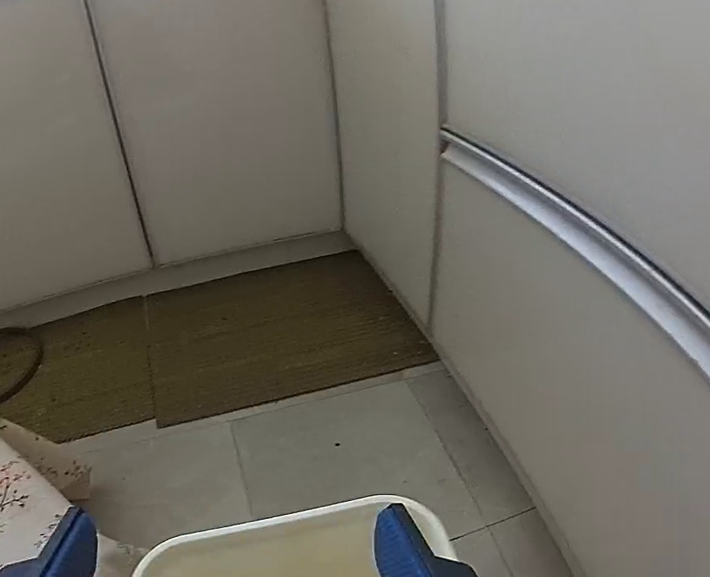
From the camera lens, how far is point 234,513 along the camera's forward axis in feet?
2.02

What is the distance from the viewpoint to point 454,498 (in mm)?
646

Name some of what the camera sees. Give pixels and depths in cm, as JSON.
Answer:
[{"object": "woven floor mat", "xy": [247, 340], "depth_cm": 91.9}]

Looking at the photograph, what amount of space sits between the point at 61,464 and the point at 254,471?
0.905 feet

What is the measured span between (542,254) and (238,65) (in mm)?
639

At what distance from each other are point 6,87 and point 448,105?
2.353 ft

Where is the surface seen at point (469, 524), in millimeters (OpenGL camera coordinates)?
(165, -301, -611)

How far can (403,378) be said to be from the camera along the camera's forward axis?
842 millimetres

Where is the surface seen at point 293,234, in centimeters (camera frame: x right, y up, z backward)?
(-12.8, 11.6, -107.1)

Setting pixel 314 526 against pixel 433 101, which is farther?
pixel 433 101

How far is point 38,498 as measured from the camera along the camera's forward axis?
342mm

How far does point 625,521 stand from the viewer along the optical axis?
0.39 m

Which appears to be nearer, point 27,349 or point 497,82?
point 497,82

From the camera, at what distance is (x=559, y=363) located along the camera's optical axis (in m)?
0.49

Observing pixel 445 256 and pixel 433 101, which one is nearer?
pixel 433 101

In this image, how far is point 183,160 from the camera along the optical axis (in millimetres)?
897

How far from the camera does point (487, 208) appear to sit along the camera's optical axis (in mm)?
568

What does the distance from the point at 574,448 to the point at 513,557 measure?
0.661 ft
